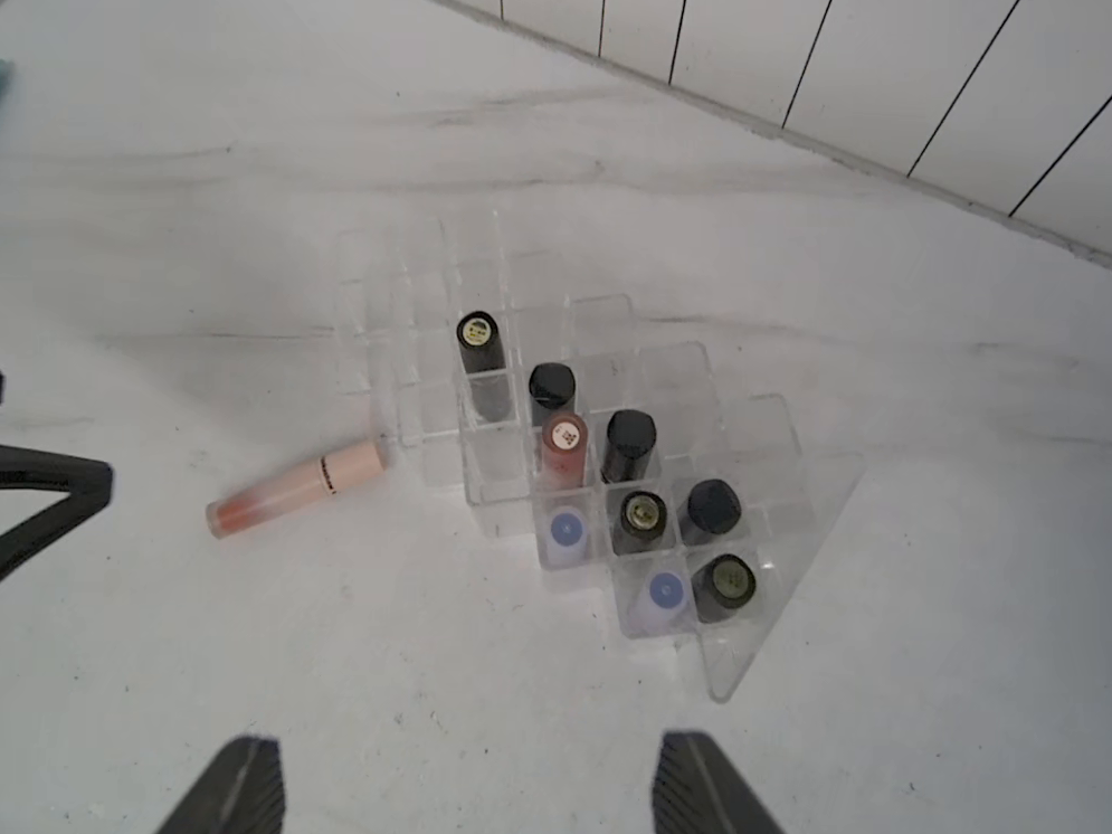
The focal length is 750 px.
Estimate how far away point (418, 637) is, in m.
0.36
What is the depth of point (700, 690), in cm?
33.7
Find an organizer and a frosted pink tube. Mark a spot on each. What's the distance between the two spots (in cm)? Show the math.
Organizer: pixel (799, 487), depth ≈ 36.6 cm
Frosted pink tube: pixel (344, 468), depth ≈ 38.5 cm
Gap in the image plane ≈ 22.5 cm
Depth gap = 38.5 - 36.6 = 1.9 cm
Total distance = √(gap in the image plane² + depth gap²) = √(22.5² + 1.9²) = 22.6 cm
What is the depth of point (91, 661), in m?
0.38
